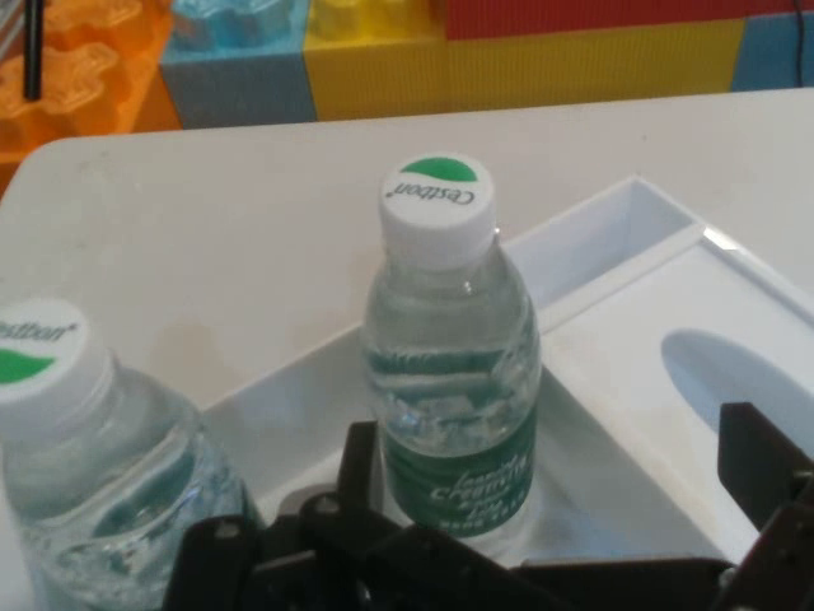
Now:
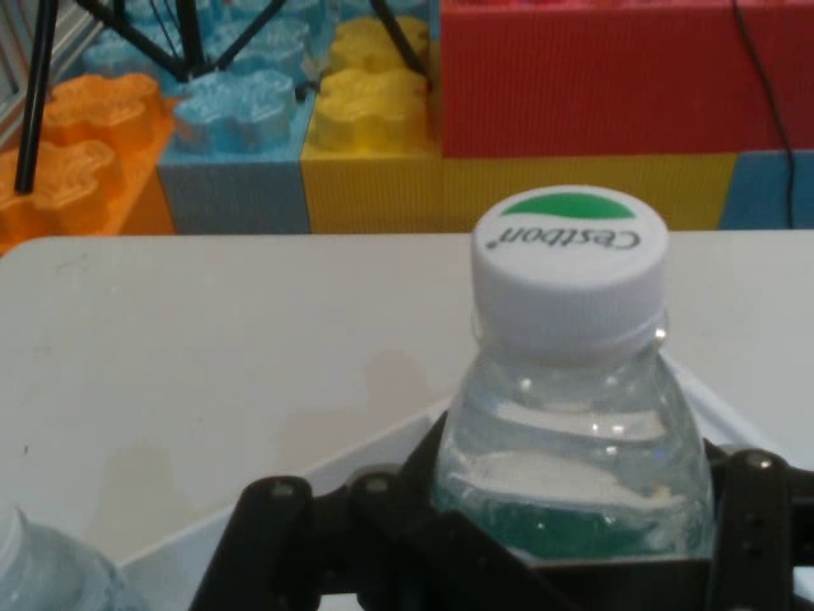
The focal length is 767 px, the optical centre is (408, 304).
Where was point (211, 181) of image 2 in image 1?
[215, 78]
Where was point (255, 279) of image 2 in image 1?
[272, 168]
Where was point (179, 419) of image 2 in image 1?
[216, 302]
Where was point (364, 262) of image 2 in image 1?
[378, 146]
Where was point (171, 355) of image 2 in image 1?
[200, 245]
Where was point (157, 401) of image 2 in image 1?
[193, 287]
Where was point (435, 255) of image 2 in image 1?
[448, 134]
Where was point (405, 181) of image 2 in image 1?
[410, 66]
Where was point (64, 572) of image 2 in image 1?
[150, 407]
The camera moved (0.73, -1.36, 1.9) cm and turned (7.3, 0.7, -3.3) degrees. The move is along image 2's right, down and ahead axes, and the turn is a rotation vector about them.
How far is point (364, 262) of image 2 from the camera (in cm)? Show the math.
Match in image 1: (378, 146)
Lens distortion: small
With the camera's turn undone = (378, 146) rotated by (-7.3, -0.7, 3.3) degrees = (375, 244)
Disparity in y = 244 - 262 = -18 px
Pixels from centre = 244 - 304 = -60 px
Depth = (focal length * move down - pixels from centre * move ahead) / disparity = (767 * (-1.36) - (-60) * 1.9) / (-18) = (-1043.12 - (-114)) / (-18) = -929.12 / (-18) = 51.6 cm
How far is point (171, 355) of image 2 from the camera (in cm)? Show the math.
Match in image 1: (200, 245)
Lens distortion: small
With the camera's turn undone = (200, 245) rotated by (-7.3, -0.7, 3.3) degrees = (191, 331)
Disparity in y = 331 - 355 = -24 px
Pixels from centre = 331 - 304 = 27 px
Depth = (focal length * move down - pixels from centre * move ahead) / disparity = (767 * (-1.36) - 27 * 1.9) / (-24) = (-1043.12 - 51.3) / (-24) = -1094.42 / (-24) = 45.6 cm
